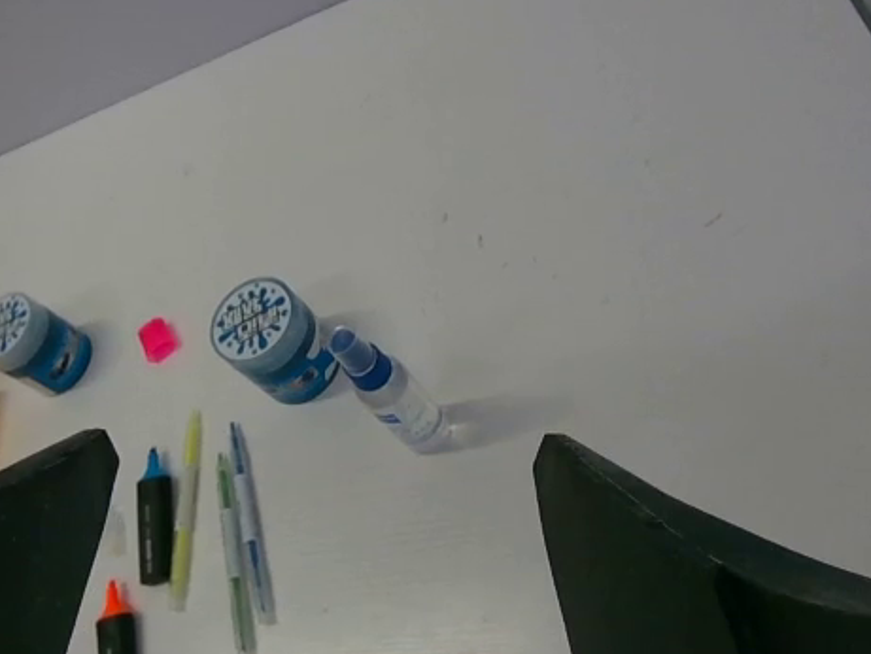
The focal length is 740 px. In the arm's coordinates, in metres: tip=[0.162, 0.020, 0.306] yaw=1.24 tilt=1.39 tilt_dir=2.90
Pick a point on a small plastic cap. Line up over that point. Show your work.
Small plastic cap: pixel (356, 352)
Where the gripper would land: (586, 640)
Gap right in the picture ≈ -0.074 m
Gap up in the picture ≈ 0.125 m
Picture right, in the arm's axes = (cos(yaw), sin(yaw)) = (cos(1.24), sin(1.24)) = (0.325, 0.946)
Picture up, in the arm's axes = (-sin(yaw), cos(yaw)) = (-0.946, 0.325)
Move = gap right × picture right + gap up × picture up = -0.074 × (0.325, 0.946) + 0.125 × (-0.946, 0.325) = (-0.142, -0.029) m
New position = tip + move = (0.162, 0.020) + (-0.142, -0.029) = (0.020, -0.009) m
Distance to move = √((-0.142)² + (-0.029)²) = 0.145 m
Already lined up (within 0.02 m)? 0.145 ≥ 0.02, so no
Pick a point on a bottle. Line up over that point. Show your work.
Bottle: pixel (384, 384)
Where the gripper would land: (586, 640)
Gap right in the picture ≈ -0.071 m
Gap up in the picture ≈ 0.121 m
Picture right, in the arm's axes = (cos(yaw), sin(yaw)) = (cos(1.24), sin(1.24)) = (0.325, 0.946)
Picture up, in the arm's axes = (-sin(yaw), cos(yaw)) = (-0.946, 0.325)
Move = gap right × picture right + gap up × picture up = -0.071 × (0.325, 0.946) + 0.121 × (-0.946, 0.325) = (-0.138, -0.028) m
New position = tip + move = (0.162, 0.020) + (-0.138, -0.028) = (0.024, -0.008) m
Distance to move = √((-0.138)² + (-0.028)²) = 0.141 m
Already lined up (within 0.02 m)? 0.141 ≥ 0.02, so no
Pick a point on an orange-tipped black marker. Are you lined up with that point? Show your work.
Orange-tipped black marker: pixel (119, 624)
Where the gripper would land: (586, 640)
Gap right in the picture ≈ -0.294 m
Gap up in the picture ≈ 0.023 m
Picture right, in the arm's axes = (cos(yaw), sin(yaw)) = (cos(1.24), sin(1.24)) = (0.325, 0.946)
Picture up, in the arm's axes = (-sin(yaw), cos(yaw)) = (-0.946, 0.325)
Move = gap right × picture right + gap up × picture up = -0.294 × (0.325, 0.946) + 0.023 × (-0.946, 0.325) = (-0.117, -0.271) m
New position = tip + move = (0.162, 0.020) + (-0.117, -0.271) = (0.045, -0.251) m
Distance to move = √((-0.117)² + (-0.271)²) = 0.295 m
Lined up (within 0.02 m)? 0.295 ≥ 0.02, so no
